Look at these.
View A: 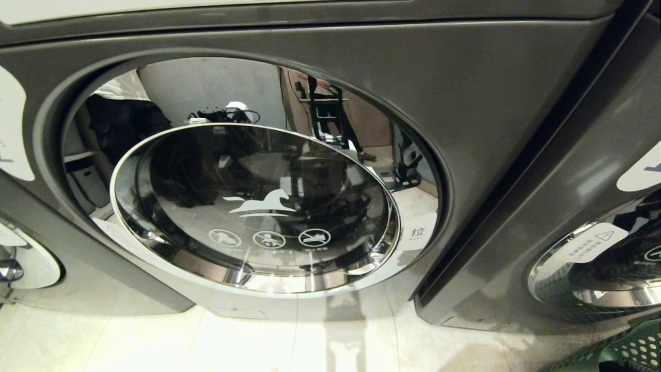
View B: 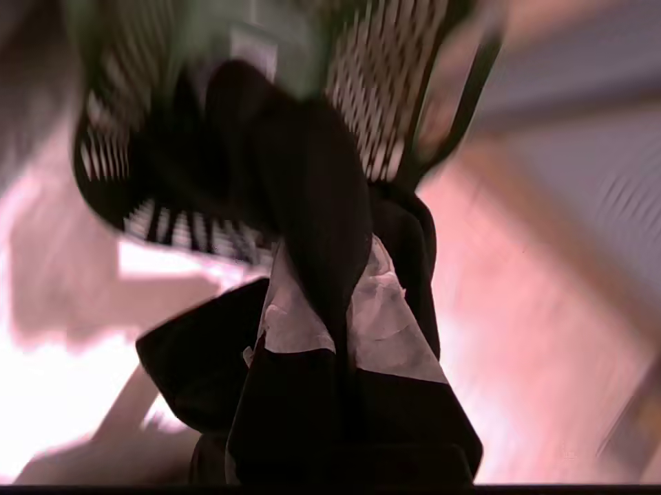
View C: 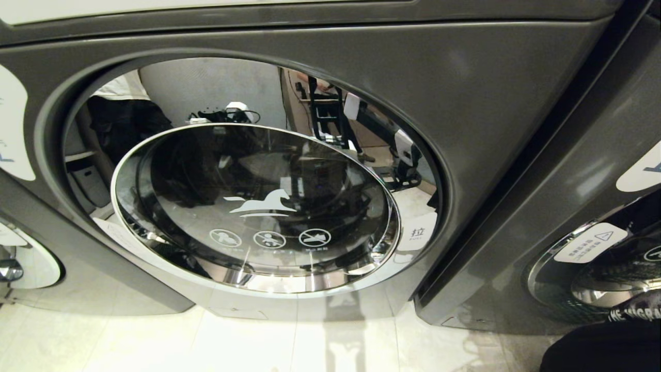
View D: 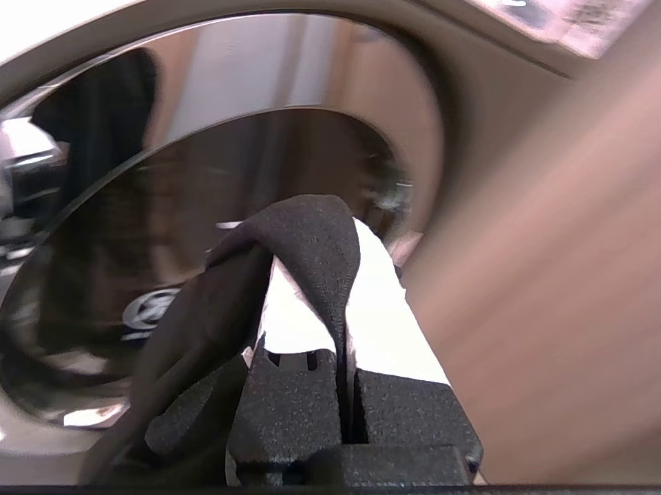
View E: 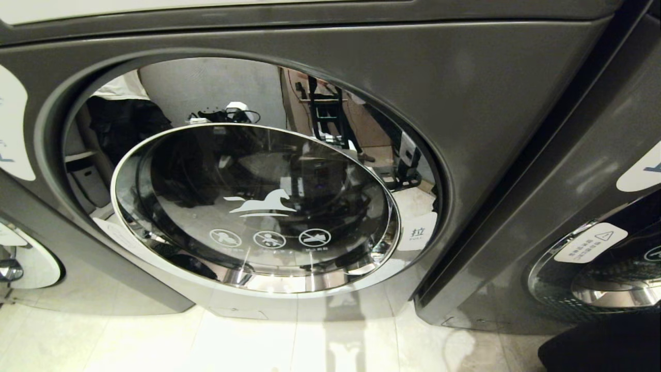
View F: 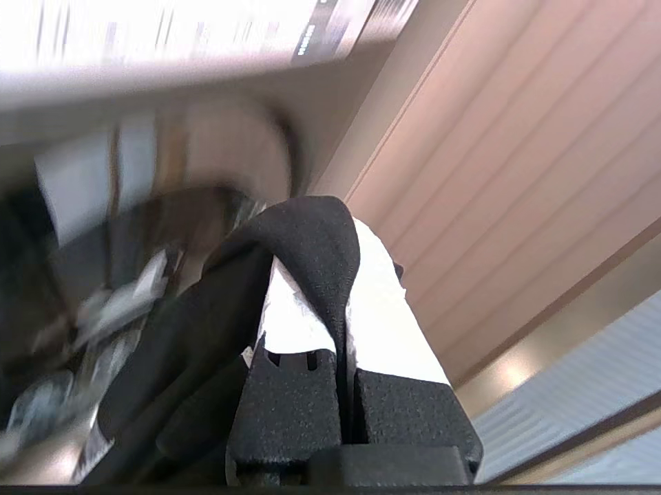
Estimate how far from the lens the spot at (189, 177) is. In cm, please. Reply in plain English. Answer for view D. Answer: Estimated at 29.6 centimeters.
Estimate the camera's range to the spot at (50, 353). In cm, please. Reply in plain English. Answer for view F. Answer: Looks like 33.3 centimeters.
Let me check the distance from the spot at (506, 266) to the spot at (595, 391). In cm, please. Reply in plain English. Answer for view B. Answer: Close to 35.1 centimeters.
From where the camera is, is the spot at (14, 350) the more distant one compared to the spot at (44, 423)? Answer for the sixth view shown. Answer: nope
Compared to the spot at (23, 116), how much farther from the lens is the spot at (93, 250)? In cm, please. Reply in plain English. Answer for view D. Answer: The gap is 9.2 centimeters.
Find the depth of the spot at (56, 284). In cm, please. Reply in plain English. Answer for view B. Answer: About 59.2 centimeters from the camera.
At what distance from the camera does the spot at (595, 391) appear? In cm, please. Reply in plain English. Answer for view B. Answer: Estimated at 97.1 centimeters.
